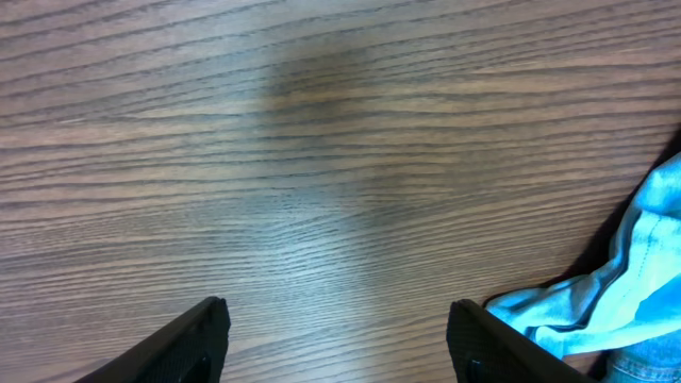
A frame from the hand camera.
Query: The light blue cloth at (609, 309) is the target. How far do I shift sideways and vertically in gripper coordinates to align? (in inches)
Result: 6.5 right, 3.2 down
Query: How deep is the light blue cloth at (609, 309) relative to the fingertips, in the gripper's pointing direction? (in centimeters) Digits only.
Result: 9.0
